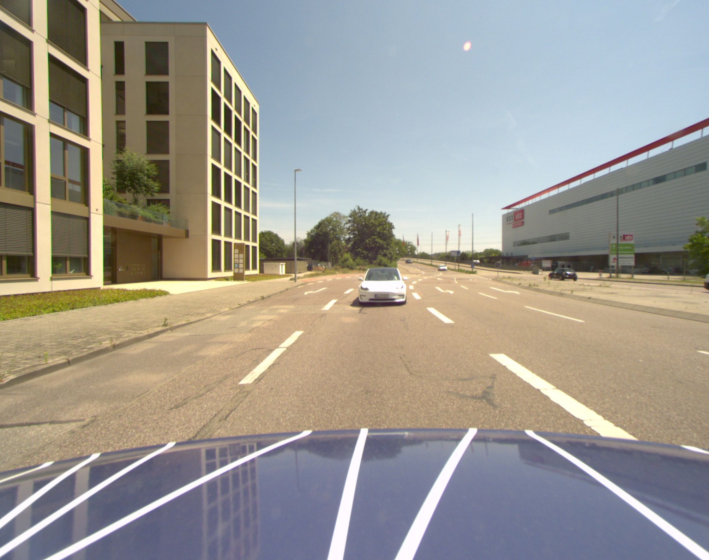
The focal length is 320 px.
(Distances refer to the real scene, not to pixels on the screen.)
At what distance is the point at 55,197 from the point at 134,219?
263 inches

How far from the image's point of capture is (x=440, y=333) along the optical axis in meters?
7.66

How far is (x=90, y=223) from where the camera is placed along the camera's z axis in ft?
55.0

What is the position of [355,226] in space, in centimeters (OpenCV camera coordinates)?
(39, -1262, 7426)

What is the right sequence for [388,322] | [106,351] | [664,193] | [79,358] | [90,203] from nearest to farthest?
[79,358] → [106,351] → [388,322] → [90,203] → [664,193]

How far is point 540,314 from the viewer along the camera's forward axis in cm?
1005

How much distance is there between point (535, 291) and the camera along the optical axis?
18.0 meters

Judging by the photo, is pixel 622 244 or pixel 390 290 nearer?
pixel 390 290

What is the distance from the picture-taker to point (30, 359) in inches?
245

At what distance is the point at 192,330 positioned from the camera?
931cm

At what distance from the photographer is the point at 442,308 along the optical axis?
466 inches

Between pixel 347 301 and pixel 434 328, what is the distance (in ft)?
23.3

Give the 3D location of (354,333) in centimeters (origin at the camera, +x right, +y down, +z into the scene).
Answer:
(1, 132, 794)

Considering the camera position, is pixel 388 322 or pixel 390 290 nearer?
pixel 388 322

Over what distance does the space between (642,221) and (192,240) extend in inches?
3841

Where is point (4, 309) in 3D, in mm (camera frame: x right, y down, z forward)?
(-11261, 951, 10787)

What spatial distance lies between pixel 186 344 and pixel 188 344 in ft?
0.19

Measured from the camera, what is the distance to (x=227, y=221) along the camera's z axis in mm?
33466

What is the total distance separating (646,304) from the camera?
10875 millimetres

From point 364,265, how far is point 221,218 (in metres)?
37.5

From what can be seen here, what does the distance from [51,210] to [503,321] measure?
63.2ft

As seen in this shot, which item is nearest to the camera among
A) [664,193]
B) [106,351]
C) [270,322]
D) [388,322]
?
[106,351]

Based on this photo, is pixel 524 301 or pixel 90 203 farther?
pixel 90 203
